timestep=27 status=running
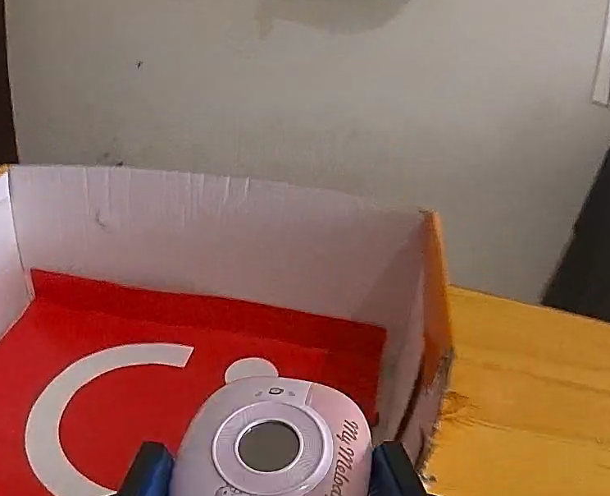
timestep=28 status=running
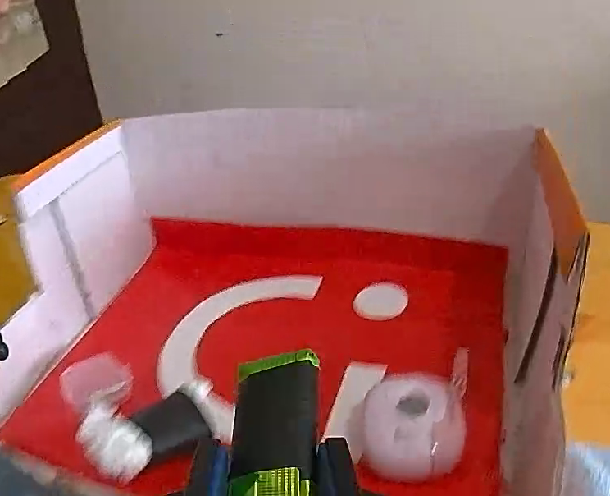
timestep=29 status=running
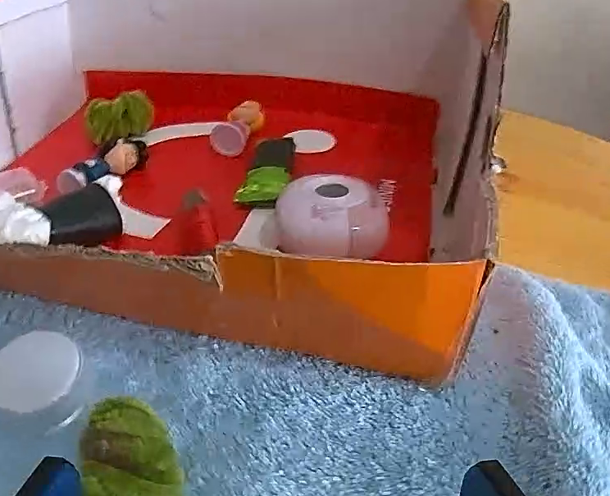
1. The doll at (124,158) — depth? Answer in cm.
Close to 25.1 cm.
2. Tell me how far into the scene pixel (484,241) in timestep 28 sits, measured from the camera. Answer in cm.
Around 28.6 cm.
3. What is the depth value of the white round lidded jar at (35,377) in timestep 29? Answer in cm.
It's about 14.6 cm away.
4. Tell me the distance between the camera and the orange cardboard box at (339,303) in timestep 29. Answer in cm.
14.4 cm or so.
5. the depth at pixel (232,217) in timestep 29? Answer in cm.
Somewhere near 22.9 cm.
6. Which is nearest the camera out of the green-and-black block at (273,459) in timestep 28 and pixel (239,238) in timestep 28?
It looks like the green-and-black block at (273,459) in timestep 28 is nearer.
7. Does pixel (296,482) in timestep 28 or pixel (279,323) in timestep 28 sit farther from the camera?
Pixel (279,323) in timestep 28.
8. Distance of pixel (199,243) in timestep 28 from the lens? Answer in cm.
Around 34.1 cm.
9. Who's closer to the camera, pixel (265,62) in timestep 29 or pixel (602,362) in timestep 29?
Pixel (602,362) in timestep 29 sits closer.
